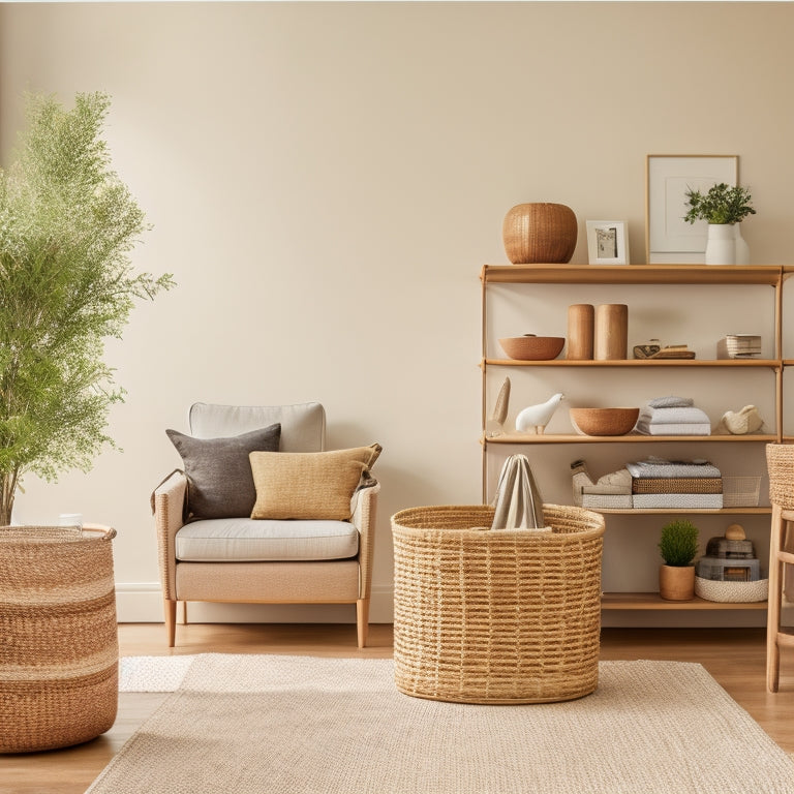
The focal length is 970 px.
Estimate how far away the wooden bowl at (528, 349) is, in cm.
410.5
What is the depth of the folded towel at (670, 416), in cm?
404.3
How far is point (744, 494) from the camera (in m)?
4.28
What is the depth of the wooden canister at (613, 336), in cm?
412.5
